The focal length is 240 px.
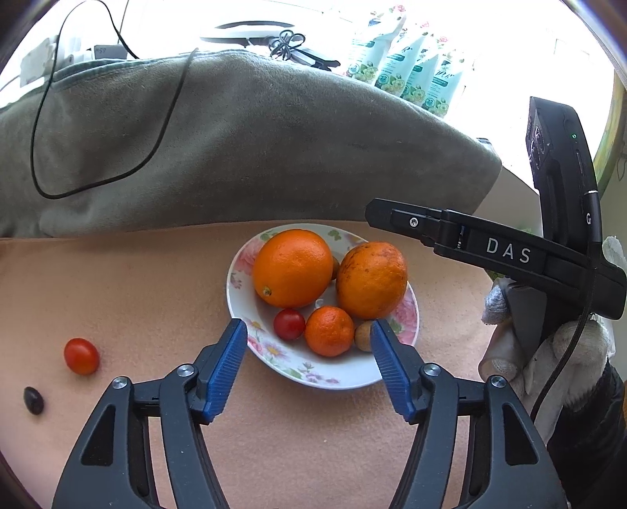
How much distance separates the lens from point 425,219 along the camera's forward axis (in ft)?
0.36

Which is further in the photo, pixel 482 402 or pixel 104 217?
pixel 104 217

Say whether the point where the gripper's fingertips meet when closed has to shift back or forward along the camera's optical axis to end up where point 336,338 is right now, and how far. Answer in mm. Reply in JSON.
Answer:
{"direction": "forward", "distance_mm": 42}

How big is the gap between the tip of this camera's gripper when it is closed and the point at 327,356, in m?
0.07

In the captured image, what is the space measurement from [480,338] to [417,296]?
0.358 ft

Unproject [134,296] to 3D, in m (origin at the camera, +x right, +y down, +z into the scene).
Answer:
(-0.161, 0.034, 0.177)

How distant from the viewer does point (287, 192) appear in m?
0.25

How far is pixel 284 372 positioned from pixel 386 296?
96 millimetres

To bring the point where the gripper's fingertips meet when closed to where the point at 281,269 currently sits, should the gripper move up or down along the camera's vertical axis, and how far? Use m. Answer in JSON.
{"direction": "up", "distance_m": 0.028}

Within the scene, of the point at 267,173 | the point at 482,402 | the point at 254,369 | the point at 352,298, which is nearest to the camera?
the point at 482,402

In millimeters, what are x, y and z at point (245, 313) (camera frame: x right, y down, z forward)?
(-49, 41, 177)

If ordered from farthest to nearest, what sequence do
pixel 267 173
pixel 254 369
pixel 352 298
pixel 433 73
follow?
pixel 433 73 → pixel 267 173 → pixel 352 298 → pixel 254 369

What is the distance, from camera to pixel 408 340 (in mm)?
189

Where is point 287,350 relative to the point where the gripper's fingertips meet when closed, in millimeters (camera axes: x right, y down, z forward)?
(-16, 34, 43)

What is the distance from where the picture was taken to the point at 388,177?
0.28m

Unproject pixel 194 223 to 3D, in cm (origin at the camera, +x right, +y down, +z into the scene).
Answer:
(-12.2, -3.9, 23.4)

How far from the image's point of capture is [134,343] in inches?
5.93

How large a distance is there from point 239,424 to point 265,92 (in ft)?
0.84

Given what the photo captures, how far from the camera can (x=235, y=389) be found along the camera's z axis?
0.506ft

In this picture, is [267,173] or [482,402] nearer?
[482,402]

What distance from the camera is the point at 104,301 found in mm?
161

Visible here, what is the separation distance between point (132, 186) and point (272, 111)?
0.15 metres

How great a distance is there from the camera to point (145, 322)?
167mm

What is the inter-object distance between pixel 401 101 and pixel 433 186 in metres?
0.14

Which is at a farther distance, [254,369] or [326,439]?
[254,369]

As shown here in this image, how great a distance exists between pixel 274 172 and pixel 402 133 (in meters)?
0.15

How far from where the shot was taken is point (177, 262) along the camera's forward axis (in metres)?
0.22
